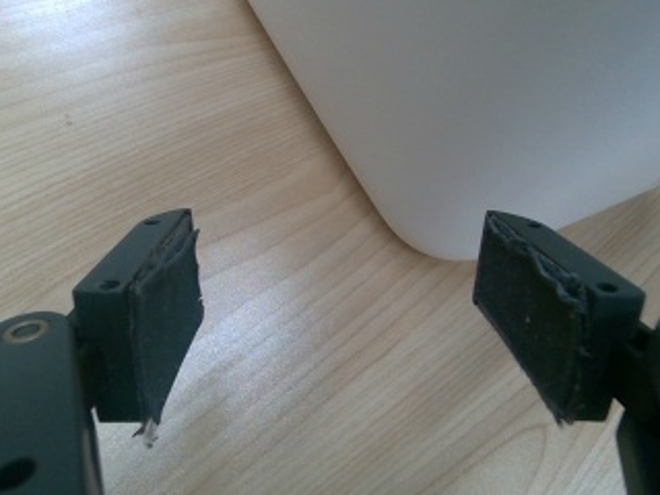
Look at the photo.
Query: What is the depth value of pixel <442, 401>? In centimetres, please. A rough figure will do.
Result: 16 cm
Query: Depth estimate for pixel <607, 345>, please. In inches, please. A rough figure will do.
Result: 3 in
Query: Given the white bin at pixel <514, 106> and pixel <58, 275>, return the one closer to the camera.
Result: the white bin at pixel <514, 106>
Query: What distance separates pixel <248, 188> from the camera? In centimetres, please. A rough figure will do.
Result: 19 cm
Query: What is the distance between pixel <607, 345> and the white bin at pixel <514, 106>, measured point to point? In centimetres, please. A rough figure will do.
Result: 7 cm
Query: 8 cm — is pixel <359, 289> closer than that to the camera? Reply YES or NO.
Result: NO
